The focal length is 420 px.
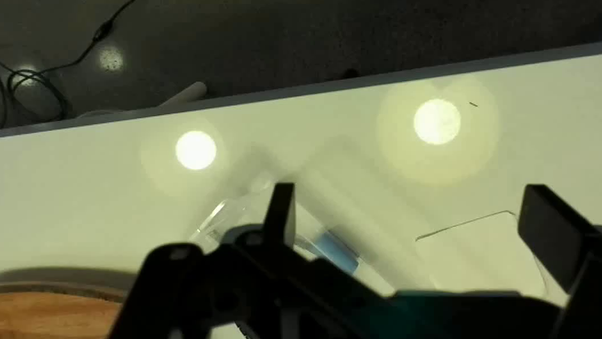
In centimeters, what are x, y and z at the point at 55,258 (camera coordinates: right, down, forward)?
(-41.5, 15.1, 74.5)

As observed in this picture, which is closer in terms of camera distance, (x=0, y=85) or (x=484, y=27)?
(x=484, y=27)

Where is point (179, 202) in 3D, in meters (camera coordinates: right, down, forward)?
(-0.174, 0.048, 0.619)

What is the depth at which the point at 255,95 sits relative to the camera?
541mm

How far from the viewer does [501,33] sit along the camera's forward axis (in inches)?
44.36

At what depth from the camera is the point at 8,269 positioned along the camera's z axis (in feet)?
2.61

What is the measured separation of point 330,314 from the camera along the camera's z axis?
0.273ft

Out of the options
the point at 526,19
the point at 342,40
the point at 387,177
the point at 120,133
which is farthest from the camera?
the point at 342,40

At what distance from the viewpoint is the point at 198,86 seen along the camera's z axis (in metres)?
1.38

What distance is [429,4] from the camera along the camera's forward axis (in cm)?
116.1

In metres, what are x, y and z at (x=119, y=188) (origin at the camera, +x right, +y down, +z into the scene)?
(-0.271, 0.028, 0.647)

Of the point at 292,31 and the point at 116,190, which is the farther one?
the point at 292,31

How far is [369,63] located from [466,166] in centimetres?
84.9

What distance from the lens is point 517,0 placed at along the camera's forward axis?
109.3 cm

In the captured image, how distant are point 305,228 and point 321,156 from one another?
105 millimetres

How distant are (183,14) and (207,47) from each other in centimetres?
13.2

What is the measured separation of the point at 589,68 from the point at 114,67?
1505 mm

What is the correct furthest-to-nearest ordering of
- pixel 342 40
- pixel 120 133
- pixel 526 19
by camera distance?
pixel 342 40 > pixel 526 19 > pixel 120 133

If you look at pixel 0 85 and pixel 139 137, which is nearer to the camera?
pixel 139 137

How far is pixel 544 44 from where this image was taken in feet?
3.62

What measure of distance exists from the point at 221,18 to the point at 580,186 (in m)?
1.19

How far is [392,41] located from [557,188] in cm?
87.0

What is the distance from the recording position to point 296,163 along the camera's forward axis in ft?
1.77
